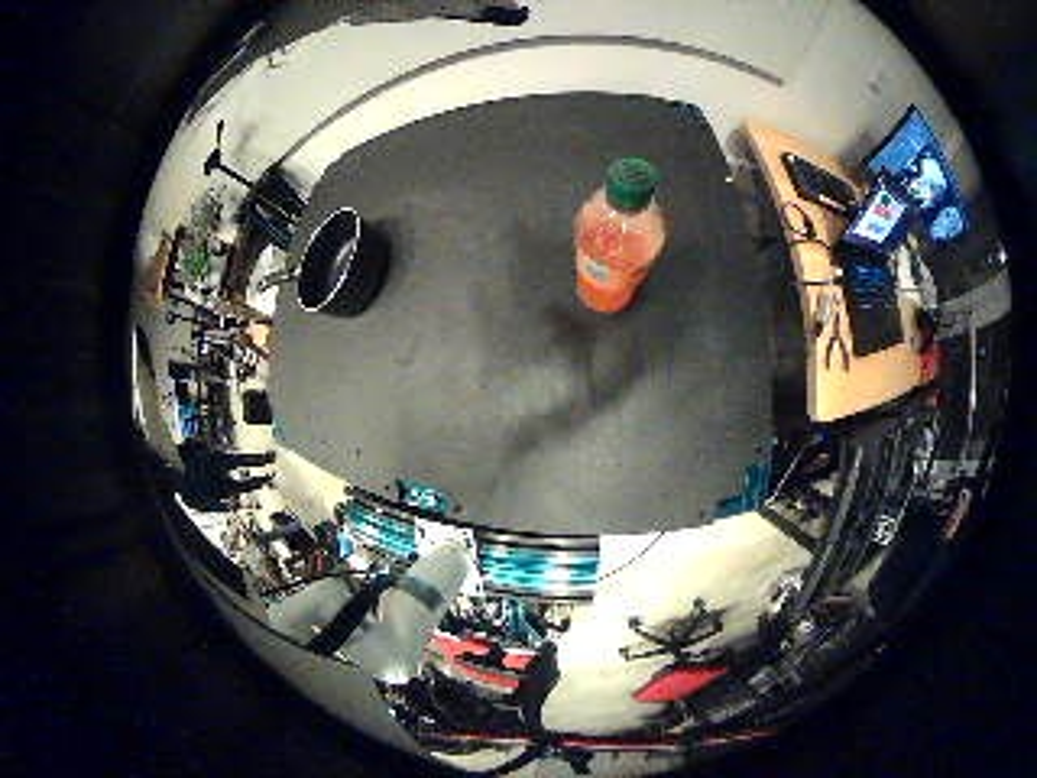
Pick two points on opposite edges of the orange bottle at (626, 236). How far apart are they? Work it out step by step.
True span ≈ 6.8 cm
Endpoints: (575, 236), (662, 236)
Span in the image = 662 - 575 = 87 px
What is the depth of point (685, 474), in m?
0.291
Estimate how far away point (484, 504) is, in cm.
30.1
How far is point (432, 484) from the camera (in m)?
0.310
